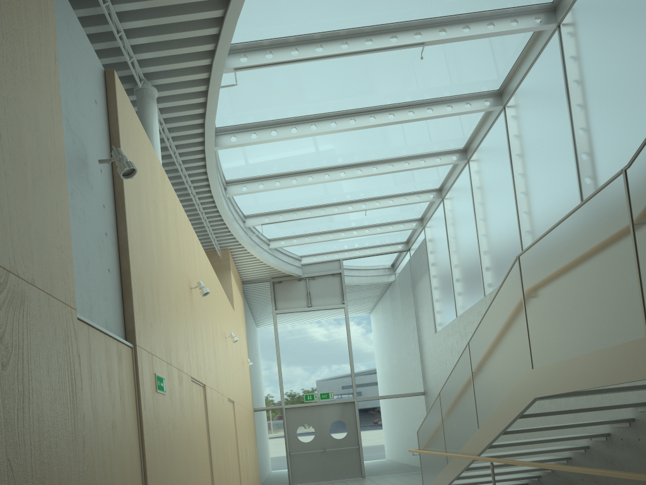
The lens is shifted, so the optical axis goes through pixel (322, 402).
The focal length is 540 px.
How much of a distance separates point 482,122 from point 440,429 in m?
5.32

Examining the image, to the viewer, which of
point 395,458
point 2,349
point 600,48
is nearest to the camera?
point 2,349

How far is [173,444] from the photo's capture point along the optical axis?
15.4 feet

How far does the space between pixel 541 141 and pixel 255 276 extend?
28.1 feet

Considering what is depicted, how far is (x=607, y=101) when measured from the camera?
226 inches

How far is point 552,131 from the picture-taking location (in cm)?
689

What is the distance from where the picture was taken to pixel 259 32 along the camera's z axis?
608cm

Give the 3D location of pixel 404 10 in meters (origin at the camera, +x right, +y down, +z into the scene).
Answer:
(0.93, -4.49, 6.13)

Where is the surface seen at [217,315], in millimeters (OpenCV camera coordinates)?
(-1702, -1419, 8683)

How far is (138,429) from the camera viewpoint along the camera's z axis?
12.4 ft

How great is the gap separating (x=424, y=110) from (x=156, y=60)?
4.23 metres

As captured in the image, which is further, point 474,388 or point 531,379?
point 474,388

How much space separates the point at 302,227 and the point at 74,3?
8072mm

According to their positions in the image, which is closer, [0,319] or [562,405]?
[0,319]

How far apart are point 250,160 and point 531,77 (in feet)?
14.5

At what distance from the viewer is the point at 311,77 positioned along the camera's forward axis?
705 cm

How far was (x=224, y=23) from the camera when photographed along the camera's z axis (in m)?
5.14

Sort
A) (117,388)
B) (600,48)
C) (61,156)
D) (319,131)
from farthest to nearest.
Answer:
1. (319,131)
2. (600,48)
3. (117,388)
4. (61,156)

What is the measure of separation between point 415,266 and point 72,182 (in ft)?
40.1

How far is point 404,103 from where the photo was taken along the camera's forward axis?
8039mm

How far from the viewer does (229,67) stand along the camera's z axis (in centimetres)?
626

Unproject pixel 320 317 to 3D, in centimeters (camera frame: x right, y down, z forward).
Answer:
(-8, -235, 1478)

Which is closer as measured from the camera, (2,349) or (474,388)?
(2,349)
